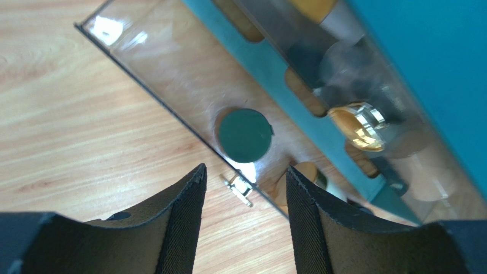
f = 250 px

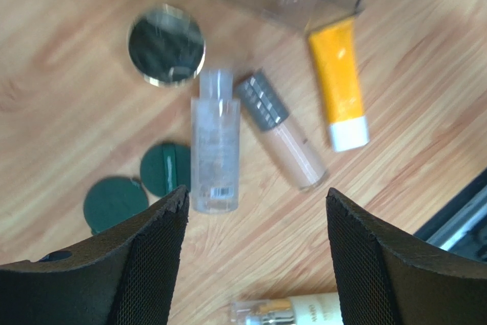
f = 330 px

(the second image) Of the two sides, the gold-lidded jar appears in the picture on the left.
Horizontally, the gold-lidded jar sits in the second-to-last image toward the right.
